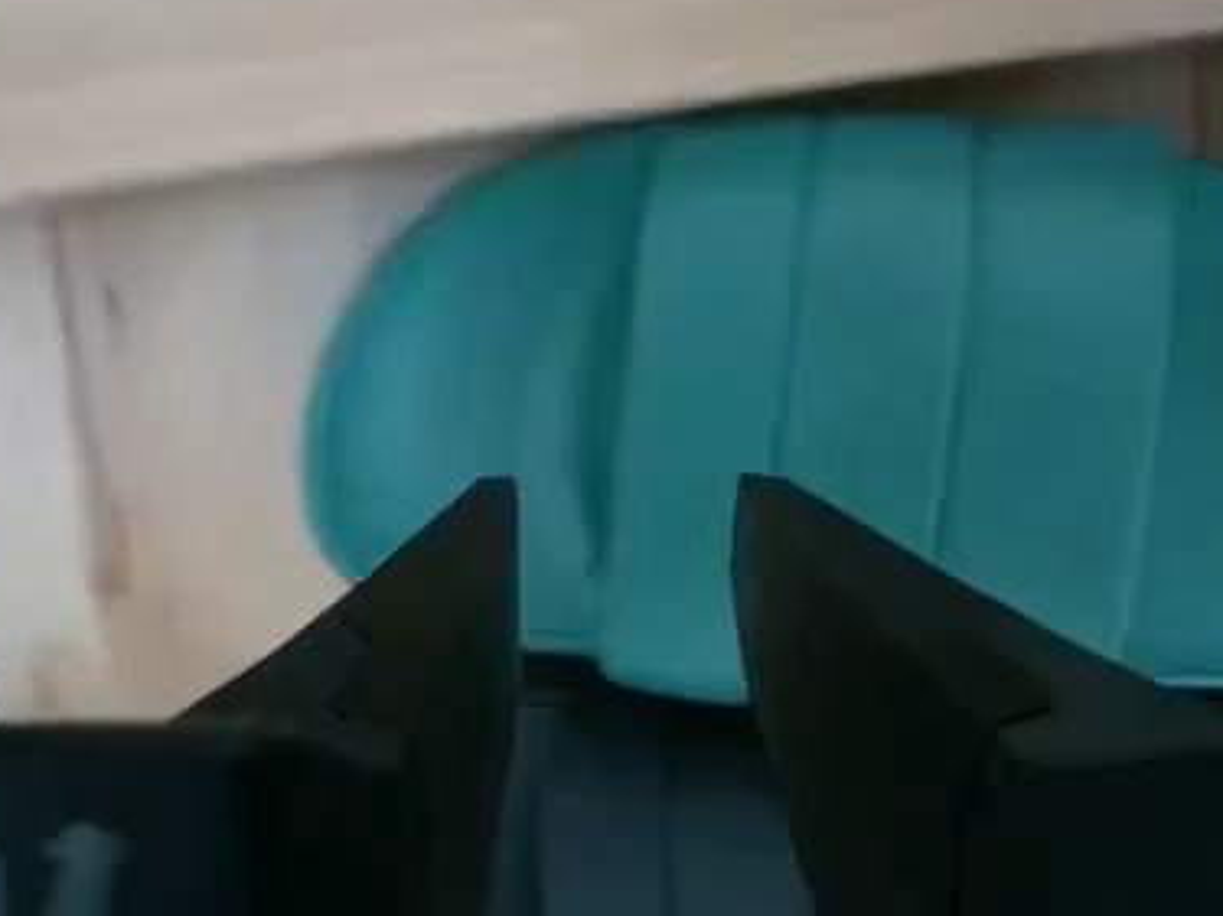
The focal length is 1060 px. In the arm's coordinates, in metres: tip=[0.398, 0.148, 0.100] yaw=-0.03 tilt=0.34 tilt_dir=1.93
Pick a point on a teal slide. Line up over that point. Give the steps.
Teal slide: pixel (1133, 366)
Where the gripper would land: (648, 452)
Offset right in the image ≈ 0.064 m
Offset up in the image ≈ 0.015 m
Image right, in the arm's axes = (cos(yaw), sin(yaw)) = (cos(-0.03), sin(-0.03)) = (1.000, -0.030)
Image up, in the arm's axes = (-sin(yaw), cos(yaw)) = (0.030, 1.000)
Move = offset right · image right + offset up · image up = 0.064 · (1.000, -0.030) + 0.015 · (0.030, 1.000) = (0.064, 0.013) m
New position = tip + move = (0.398, 0.148) + (0.064, 0.013) = (0.462, 0.161) m
Length of the move = √(0.064² + 0.013²) = 0.065 m
Lined up before moving (within 0.02 m)? 0.065 ≥ 0.02, so no
